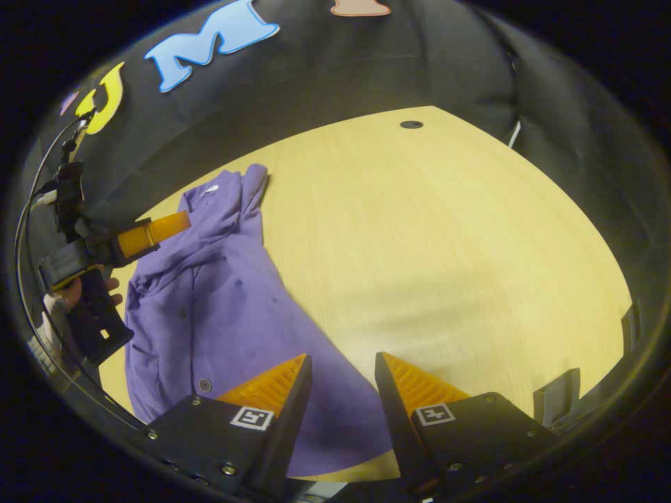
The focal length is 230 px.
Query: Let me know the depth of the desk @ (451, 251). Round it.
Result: 22 cm
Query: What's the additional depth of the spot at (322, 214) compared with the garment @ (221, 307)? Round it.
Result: 7 cm
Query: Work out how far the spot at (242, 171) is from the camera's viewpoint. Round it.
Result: 50 cm
